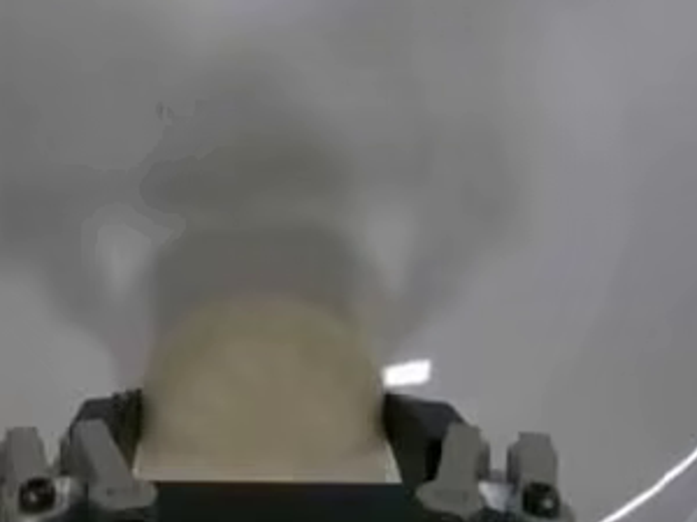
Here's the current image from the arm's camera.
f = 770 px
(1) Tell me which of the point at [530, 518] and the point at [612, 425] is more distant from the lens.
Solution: point at [612, 425]
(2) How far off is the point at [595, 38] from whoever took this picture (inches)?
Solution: 10.7
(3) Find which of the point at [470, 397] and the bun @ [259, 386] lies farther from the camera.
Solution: point at [470, 397]
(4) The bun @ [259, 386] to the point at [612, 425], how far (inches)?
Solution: 5.0
